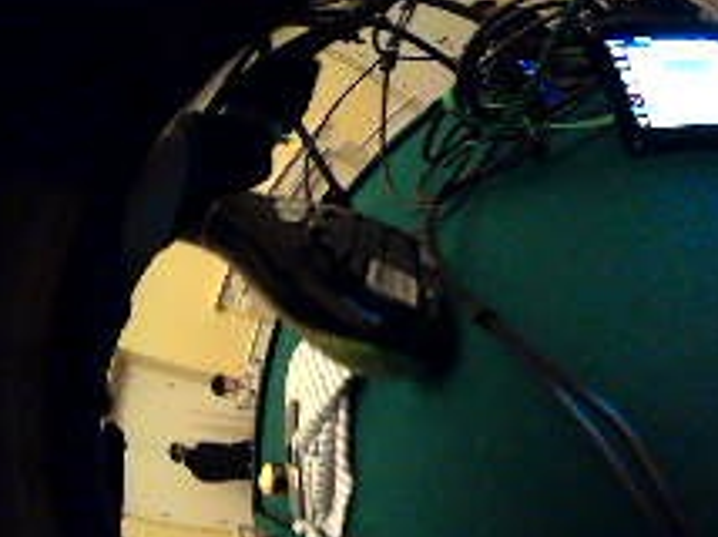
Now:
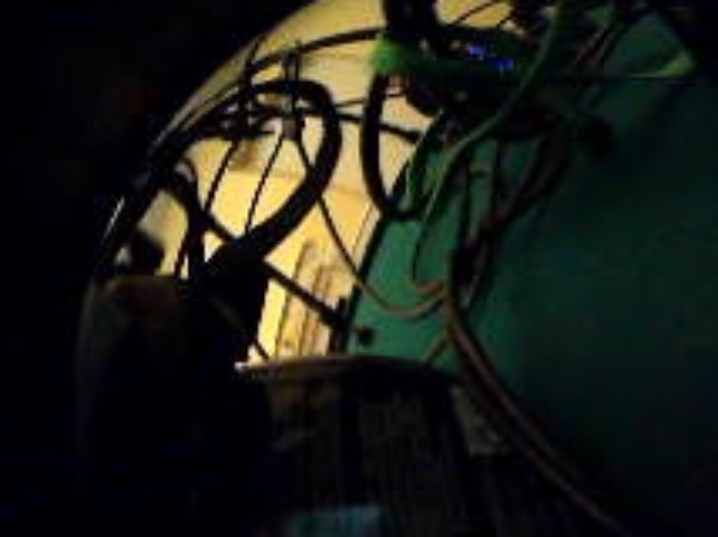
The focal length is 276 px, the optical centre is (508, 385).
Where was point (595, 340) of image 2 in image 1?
[489, 237]
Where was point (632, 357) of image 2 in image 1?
[499, 244]
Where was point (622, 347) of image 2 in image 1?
[497, 240]
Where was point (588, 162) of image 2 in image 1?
[530, 162]
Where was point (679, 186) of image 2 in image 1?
[554, 184]
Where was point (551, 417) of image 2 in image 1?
[460, 266]
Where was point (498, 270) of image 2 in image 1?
[466, 201]
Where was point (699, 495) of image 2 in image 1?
[502, 292]
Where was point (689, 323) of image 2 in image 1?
[523, 234]
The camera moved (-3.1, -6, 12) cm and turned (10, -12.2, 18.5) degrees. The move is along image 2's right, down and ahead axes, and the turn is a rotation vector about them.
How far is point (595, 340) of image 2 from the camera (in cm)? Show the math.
In image 1: (489, 237)
Lens distortion: too large to triangulate
Depth by eye ~ 8.9 cm
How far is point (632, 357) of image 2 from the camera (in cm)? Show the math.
In image 1: (499, 244)
Lens distortion: too large to triangulate
Depth by eye ~ 7.8 cm
